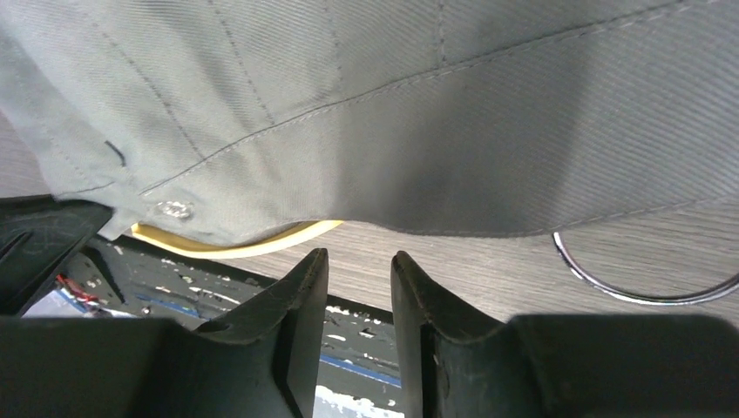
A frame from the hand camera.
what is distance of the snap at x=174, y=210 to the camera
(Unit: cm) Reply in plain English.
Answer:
Roughly 18.3 cm from the viewpoint.
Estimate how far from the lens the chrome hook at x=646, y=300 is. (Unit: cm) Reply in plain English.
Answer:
Depth: 14.5 cm.
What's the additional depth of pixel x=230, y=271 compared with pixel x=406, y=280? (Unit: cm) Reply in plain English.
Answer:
Pixel x=230, y=271 is 15.2 cm farther back.
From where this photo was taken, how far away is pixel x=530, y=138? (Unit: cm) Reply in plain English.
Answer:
Approximately 8.9 cm.
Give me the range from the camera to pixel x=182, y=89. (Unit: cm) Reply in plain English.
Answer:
I'd estimate 13.4 cm.
